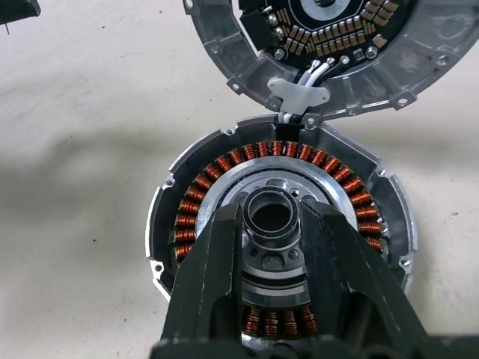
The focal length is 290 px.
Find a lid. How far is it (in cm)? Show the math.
Position in the image: (391, 48)
Endpoints: (212, 59), (459, 59)
Apparent size = 459 - 212 = 247 px
Real size ~ 8.1 cm
Depth = focal length * real size / apparent size = 290 * 8.1 / 247 = 9.5 cm
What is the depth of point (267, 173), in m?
0.119
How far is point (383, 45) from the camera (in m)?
0.096
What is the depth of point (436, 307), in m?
0.111
